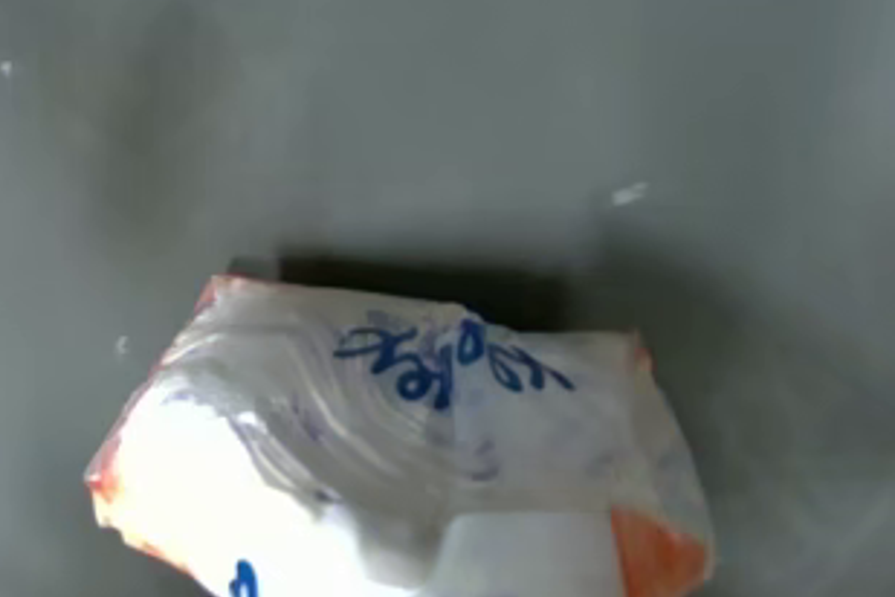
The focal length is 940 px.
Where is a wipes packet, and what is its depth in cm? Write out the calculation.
Location: (404, 470)
Endpoints: (87, 478), (710, 563)
Span in the image = √((710 − 87)² + (563 − 478)²) = 629 px
Physical span ≈ 5.1 cm
Distance from the camera = focal length × physical span ÷ span in the image = 940 × 5.1 ÷ 629 = 7.6 cm
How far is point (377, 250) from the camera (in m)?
0.087
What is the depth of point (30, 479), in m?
0.104
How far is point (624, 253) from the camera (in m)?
0.085
